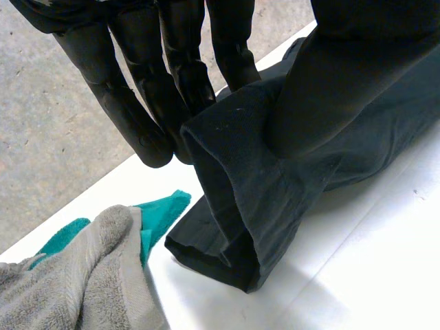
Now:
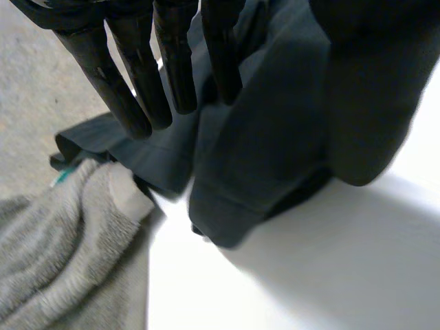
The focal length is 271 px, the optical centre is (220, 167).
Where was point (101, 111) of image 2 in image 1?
[104, 166]
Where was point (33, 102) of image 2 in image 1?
[40, 148]
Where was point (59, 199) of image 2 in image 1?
[61, 289]
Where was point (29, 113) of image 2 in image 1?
[33, 157]
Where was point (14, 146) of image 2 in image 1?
[7, 187]
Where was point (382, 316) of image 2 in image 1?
out of view
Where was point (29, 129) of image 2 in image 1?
[28, 173]
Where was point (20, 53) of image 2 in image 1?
[43, 102]
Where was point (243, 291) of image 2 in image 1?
out of view
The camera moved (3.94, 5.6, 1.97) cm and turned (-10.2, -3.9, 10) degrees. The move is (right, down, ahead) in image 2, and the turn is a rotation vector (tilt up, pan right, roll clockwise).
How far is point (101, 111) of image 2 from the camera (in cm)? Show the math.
In image 1: (104, 166)
Lens distortion: small
Without the rotation = (104, 166) rotated by (10.2, 3.9, -10) degrees = (122, 137)
Parallax in y = 137 - 111 = 26 px
Pixels from centre = 137 - 167 = -30 px
Depth = (focal length × move down - pixels from centre × move ahead) / parallax = (271 × 5.6 - (-30) × 1.97) / 26 = (1517.6 - (-59.1)) / 26 = 1576.7 / 26 = 60.6 cm
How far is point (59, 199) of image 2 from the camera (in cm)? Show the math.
In image 1: (61, 289)
Lens distortion: small
Without the rotation = (61, 289) rotated by (10.2, 3.9, -10) degrees = (111, 253)
Parallax in y = 253 - 199 = 54 px
Pixels from centre = 253 - 167 = 86 px
Depth = (focal length × move down - pixels from centre × move ahead) / parallax = (271 × 5.6 - 86 × 1.97) / 54 = (1517.6 - 169.42) / 54 = 1348.18 / 54 = 25.0 cm
